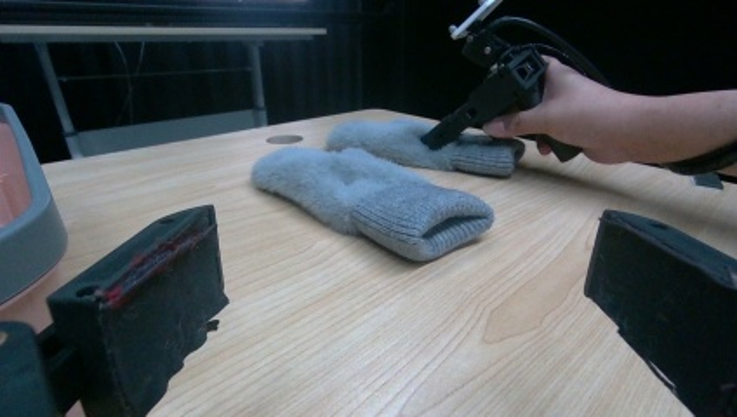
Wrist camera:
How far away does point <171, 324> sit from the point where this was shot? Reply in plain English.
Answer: Approximately 2.8 inches.
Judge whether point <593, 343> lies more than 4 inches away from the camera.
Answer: Yes.
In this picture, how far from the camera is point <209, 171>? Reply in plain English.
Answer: 15.8 inches.
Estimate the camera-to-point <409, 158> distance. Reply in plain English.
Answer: Roughly 16.3 inches from the viewpoint.
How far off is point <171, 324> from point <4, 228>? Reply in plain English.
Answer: Around 2.3 inches.
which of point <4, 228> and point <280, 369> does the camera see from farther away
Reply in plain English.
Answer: It would be point <280, 369>.
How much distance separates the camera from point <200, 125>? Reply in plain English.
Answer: Maybe 63.2 inches.
